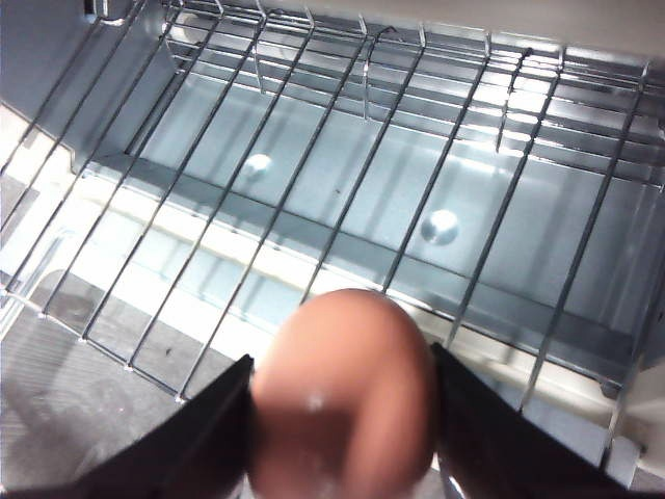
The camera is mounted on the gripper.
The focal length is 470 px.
**How much distance separates the camera from the spot at pixel (99, 319)? No need to be exact. Use a full sentence.**
From the viewpoint of this photo, the spot at pixel (99, 319) is 26 centimeters away.

**Would the spot at pixel (189, 454) be more than 20 centimeters from the camera in this shot?**
no

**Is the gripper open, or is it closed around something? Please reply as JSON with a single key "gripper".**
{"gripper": "closed around something"}

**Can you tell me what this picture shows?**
A gripper holds a rounded, blurry object in front of a wire rack that extends from what looks like a small oven with a shiny metal interior.

**Next, the distance between the spot located at (344, 395) and the spot at pixel (475, 154). No need to be exact. Use a full sentence.**
The straight-line distance between the spot located at (344, 395) and the spot at pixel (475, 154) is 16 centimeters.

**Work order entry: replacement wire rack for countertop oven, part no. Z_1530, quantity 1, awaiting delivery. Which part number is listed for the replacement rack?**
The part number listed is Z_1530.

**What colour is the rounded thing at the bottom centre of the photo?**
It is reddish-orange.

**Let me know the depth of the spot located at (344, 395). No need to be exact. Use a full sentence.**
From the lens, the spot located at (344, 395) is about 9 centimeters away.

